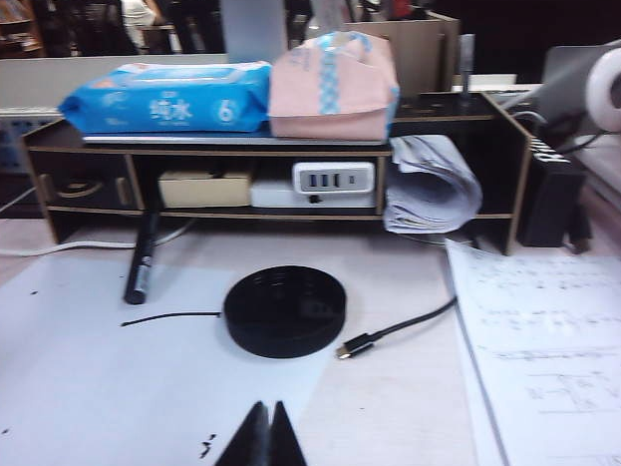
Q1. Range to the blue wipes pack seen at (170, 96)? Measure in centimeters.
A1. 42.4

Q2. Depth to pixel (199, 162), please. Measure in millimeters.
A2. 485

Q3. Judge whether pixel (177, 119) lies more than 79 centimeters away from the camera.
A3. no

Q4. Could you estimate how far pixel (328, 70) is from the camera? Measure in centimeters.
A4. 41.1

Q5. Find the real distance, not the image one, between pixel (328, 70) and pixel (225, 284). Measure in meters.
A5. 0.218

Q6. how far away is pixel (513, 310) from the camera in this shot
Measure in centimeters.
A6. 37.1

